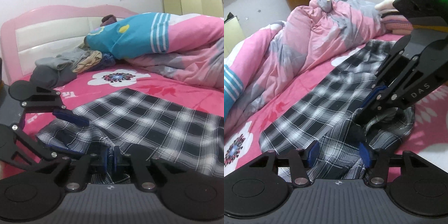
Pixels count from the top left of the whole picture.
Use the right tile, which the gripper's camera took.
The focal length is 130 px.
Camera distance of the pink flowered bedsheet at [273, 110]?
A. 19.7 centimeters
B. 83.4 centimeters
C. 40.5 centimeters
C
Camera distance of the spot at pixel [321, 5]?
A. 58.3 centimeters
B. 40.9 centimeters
A
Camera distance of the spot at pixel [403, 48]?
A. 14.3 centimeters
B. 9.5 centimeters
A
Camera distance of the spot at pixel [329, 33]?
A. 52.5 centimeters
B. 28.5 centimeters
A
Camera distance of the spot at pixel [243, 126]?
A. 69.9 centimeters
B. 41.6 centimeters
B
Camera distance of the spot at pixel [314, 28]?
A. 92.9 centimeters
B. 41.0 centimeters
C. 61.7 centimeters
C
